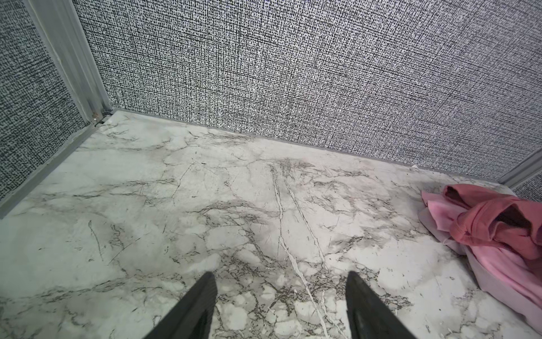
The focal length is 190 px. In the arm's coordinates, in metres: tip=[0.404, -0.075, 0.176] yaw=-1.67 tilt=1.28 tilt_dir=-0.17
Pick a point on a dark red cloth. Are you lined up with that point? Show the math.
Dark red cloth: at (501, 221)
Going straight down, the gripper lands at: (239, 338)
Offset right in the picture ≈ 0.415 m
Offset up in the picture ≈ 0.141 m
Picture right, in the arm's axes = (cos(yaw), sin(yaw)) = (cos(-1.67), sin(-1.67)) = (-0.099, -0.995)
Picture up, in the arm's axes = (-sin(yaw), cos(yaw)) = (0.995, -0.099)
Move = offset right × picture right + offset up × picture up = 0.415 × (-0.099, -0.995) + 0.141 × (0.995, -0.099) = (0.099, -0.427) m
Target = tip + move = (0.404, -0.075) + (0.099, -0.427) = (0.503, -0.502) m
Distance to move = √(0.099² + (-0.427)²) = 0.438 m
Lined up (within 0.02 m)? 0.438 ≥ 0.02, so no
